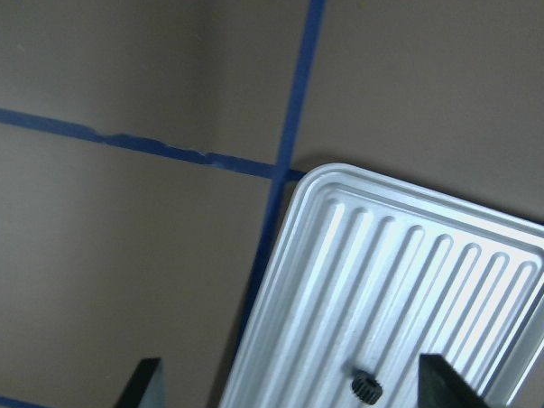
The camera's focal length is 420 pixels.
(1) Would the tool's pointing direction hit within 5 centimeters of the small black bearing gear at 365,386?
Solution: No
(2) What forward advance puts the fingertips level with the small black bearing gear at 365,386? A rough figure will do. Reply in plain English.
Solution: 13 centimeters from the fingertips.
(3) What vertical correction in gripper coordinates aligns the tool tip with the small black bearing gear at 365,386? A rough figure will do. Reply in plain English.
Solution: You'd move 8 centimeters down.
